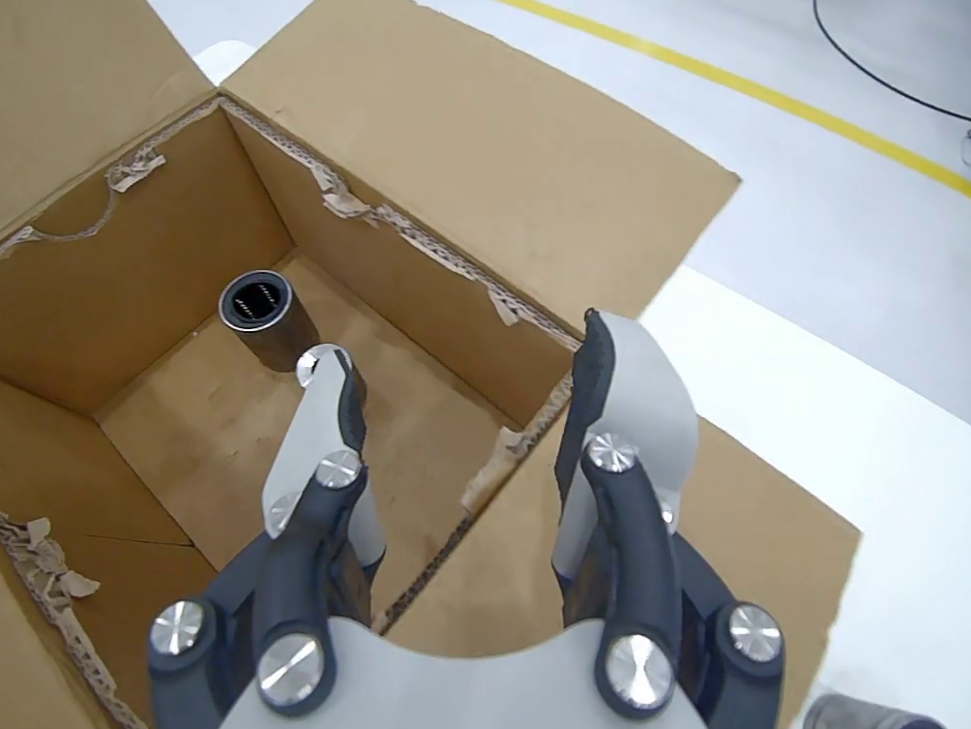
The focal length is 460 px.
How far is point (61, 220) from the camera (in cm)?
26.1
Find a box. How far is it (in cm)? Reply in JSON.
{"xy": [82, 440], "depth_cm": 30.8}
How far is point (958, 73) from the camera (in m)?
1.70
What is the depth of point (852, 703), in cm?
25.4
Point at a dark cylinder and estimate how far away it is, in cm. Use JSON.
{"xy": [258, 305], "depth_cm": 34.3}
